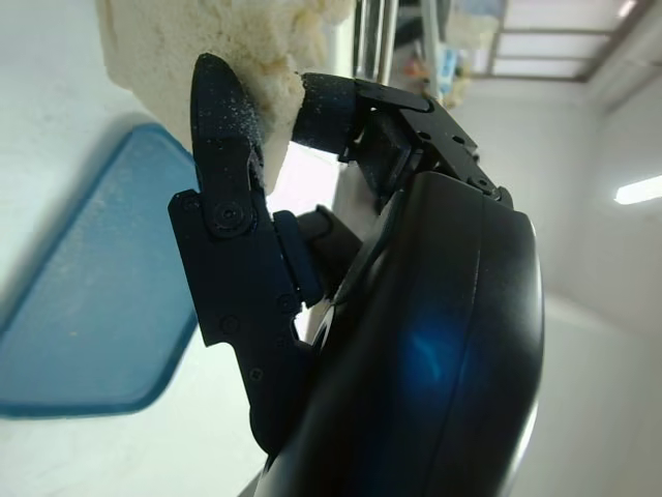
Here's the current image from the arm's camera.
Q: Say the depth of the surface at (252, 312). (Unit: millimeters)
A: 71mm
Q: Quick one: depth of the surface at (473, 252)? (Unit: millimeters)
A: 62mm
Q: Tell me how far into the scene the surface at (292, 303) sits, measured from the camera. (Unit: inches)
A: 2.8in
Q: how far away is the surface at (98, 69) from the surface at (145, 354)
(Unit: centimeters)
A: 25.9cm
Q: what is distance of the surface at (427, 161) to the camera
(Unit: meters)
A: 0.091m
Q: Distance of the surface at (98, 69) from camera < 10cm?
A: no
